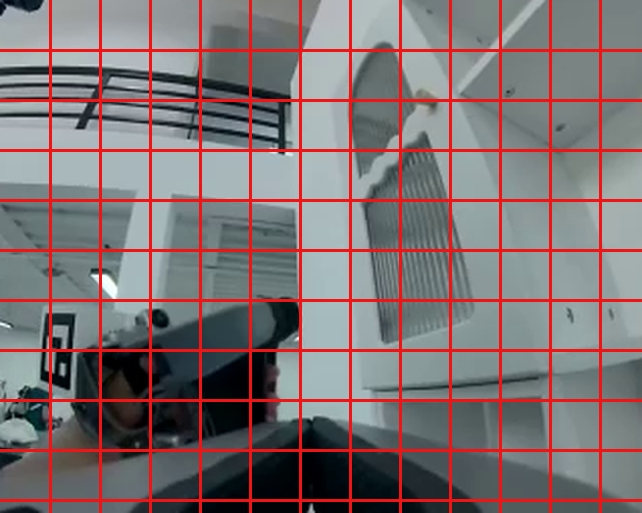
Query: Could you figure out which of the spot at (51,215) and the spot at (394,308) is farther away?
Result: The spot at (51,215)
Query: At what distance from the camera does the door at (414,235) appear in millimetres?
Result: 383mm
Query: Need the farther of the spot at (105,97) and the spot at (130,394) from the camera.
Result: The spot at (105,97)
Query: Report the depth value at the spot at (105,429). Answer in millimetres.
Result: 146mm
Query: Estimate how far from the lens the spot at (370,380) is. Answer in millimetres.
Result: 428mm
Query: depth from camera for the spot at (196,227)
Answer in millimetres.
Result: 2337mm
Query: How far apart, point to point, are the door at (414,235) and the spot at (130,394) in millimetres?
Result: 346mm
